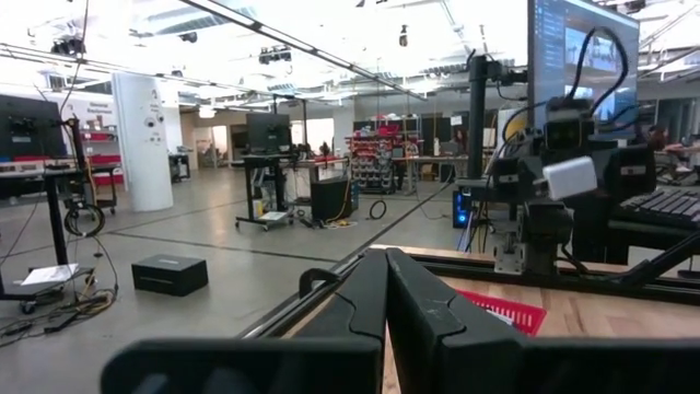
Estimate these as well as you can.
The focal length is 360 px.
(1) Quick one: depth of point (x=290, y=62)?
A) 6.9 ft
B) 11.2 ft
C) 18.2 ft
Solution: C
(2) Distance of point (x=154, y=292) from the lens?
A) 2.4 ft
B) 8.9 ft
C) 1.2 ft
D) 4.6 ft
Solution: B
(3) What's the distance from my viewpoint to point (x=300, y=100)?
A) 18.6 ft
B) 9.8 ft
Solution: A
